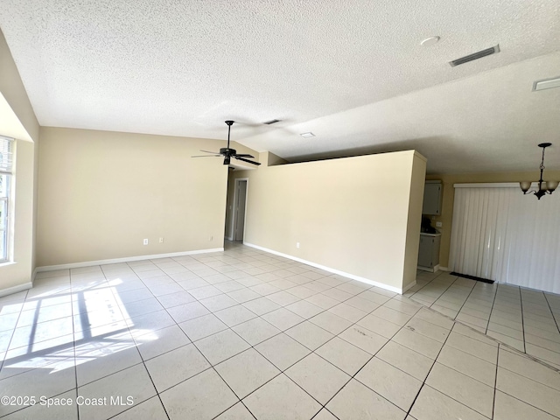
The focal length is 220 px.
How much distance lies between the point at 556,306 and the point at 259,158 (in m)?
6.73

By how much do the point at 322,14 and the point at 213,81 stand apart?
4.85 ft

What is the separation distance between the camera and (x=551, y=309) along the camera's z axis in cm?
361

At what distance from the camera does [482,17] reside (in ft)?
5.14

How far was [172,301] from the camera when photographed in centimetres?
310

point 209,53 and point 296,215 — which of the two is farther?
point 296,215

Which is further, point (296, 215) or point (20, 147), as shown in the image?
point (296, 215)

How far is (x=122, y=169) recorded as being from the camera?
4.56 m

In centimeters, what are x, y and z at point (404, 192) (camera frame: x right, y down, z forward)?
(214, -31, 384)

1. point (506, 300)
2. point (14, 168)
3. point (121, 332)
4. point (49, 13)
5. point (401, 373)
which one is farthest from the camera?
point (506, 300)

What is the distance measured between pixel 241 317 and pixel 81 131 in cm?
440

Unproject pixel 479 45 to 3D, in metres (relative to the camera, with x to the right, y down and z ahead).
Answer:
(1.66, -1.37, 1.86)

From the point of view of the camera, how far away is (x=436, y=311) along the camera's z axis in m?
3.28

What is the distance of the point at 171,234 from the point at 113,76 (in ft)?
11.9

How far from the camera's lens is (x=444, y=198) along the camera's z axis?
18.6 feet

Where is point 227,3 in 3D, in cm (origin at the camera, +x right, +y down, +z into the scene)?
(-36, -140, 152)

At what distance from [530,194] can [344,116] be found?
4.32 m

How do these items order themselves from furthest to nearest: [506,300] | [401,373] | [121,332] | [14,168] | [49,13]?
[506,300], [14,168], [121,332], [401,373], [49,13]

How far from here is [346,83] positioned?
2574 mm

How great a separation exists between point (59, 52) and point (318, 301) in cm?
397

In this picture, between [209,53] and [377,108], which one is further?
[377,108]

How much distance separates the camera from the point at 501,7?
58.4 inches

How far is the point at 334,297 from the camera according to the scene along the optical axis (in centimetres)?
354
